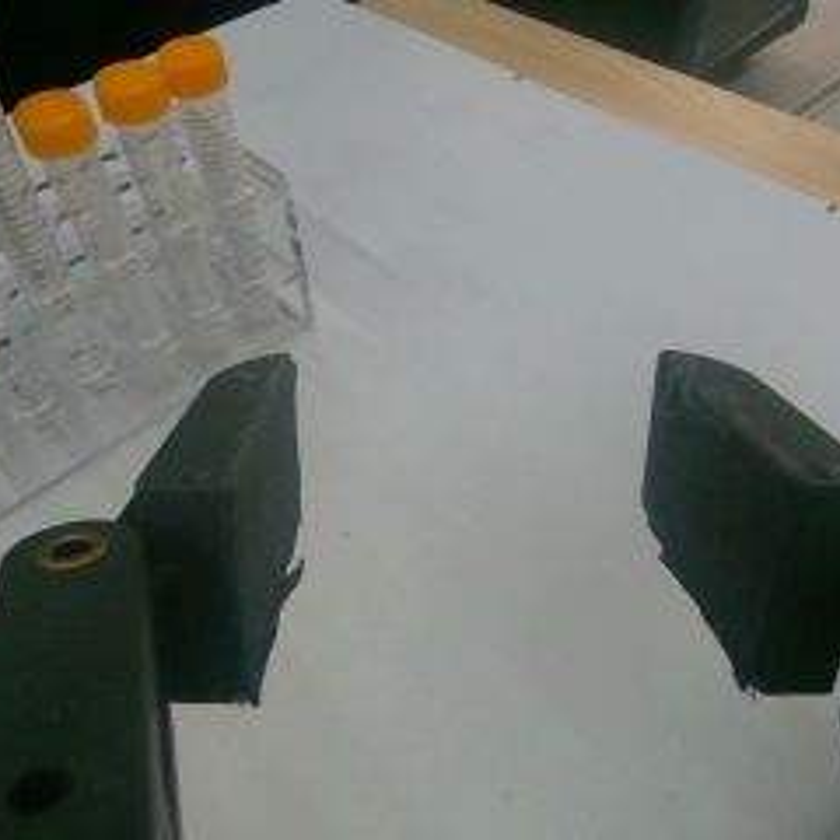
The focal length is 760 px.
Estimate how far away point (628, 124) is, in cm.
42.3
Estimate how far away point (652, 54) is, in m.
1.459
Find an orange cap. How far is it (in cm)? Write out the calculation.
Position in the image: (50, 113)
Opposite edges: (38, 91), (71, 157)
Size in the image = √((71 - 38)² + (157 - 91)²) = 74 px
Physical size ≈ 2.1 cm
Distance from the camera = focal length × physical size / size in the image = 760 × 2.1 / 74 = 21.6 cm
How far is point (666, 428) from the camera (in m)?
0.098
